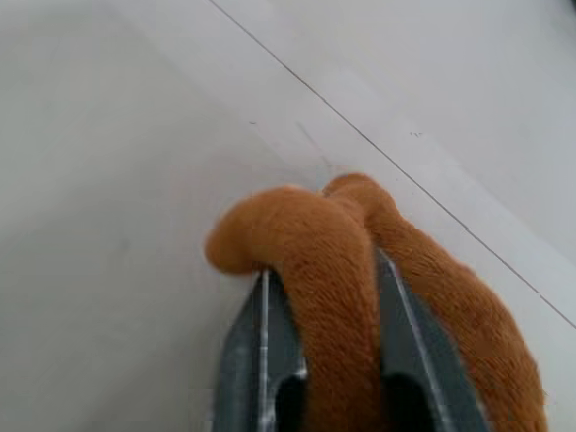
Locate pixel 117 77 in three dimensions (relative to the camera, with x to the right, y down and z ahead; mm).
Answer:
(-58, -47, 131)

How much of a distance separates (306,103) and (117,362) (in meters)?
0.11

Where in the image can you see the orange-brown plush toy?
[444, 313]

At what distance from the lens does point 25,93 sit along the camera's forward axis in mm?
118

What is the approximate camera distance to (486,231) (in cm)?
15.2

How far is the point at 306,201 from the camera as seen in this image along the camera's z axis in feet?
0.27

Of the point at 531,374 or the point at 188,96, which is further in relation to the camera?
the point at 188,96

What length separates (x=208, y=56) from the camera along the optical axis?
149 millimetres

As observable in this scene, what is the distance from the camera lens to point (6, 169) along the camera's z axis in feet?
0.35

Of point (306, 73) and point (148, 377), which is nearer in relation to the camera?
point (148, 377)

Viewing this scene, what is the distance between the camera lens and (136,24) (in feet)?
0.47

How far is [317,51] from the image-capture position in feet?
0.55

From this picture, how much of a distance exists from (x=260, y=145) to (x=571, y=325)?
0.426 ft

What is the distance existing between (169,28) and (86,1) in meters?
0.03

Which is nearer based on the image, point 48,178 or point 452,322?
point 452,322

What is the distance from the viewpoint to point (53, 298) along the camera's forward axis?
95mm

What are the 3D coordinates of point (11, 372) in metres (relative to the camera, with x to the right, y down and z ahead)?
(-0.062, 0.035, 0.086)

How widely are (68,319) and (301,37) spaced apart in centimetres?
14.1
